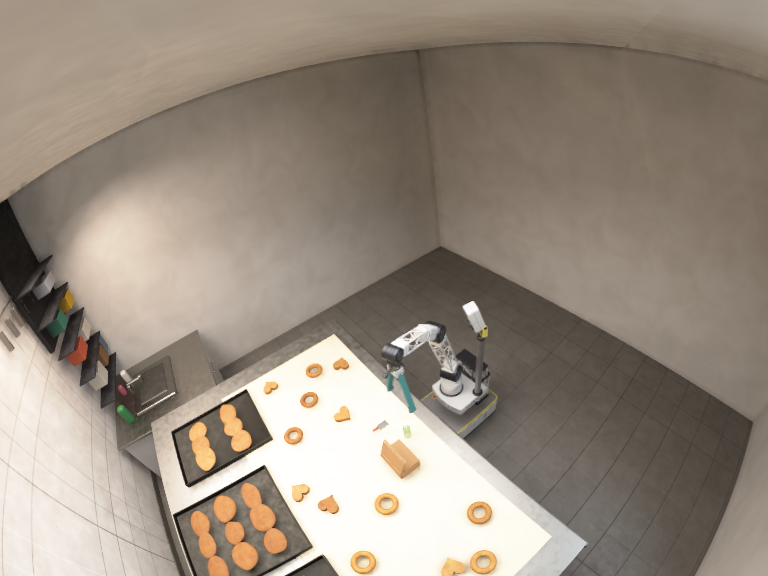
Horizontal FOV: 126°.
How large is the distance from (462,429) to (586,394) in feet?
4.80

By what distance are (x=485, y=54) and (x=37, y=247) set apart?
529.5cm

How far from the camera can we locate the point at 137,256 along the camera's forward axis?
10.049 feet

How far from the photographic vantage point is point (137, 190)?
2805mm

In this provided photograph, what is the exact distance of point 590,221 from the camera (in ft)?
10.78

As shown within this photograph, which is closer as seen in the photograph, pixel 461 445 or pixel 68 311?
pixel 461 445

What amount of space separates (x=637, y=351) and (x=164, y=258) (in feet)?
18.15

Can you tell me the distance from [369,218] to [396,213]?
1.546 feet

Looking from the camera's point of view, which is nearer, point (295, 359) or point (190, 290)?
point (295, 359)

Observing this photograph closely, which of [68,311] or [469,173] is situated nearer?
[68,311]

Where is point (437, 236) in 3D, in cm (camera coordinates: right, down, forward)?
(89.1, -85.7, 570.6)

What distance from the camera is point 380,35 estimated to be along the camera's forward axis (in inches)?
54.18

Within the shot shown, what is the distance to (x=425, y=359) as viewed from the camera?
392.3 centimetres

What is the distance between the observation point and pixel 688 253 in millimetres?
2419

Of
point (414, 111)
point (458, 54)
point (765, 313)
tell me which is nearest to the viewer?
point (765, 313)

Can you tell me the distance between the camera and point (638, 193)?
8.702ft

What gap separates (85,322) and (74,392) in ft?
2.77

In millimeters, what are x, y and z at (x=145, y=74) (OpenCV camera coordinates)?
(-597, -535, 611)

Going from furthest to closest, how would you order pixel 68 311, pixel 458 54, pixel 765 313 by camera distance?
pixel 458 54 → pixel 68 311 → pixel 765 313

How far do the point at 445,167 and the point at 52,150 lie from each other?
4.66 meters

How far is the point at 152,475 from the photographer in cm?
288.2

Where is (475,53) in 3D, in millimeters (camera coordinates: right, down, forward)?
(1071, -2746, 3338)

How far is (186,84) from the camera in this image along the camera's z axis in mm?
1244
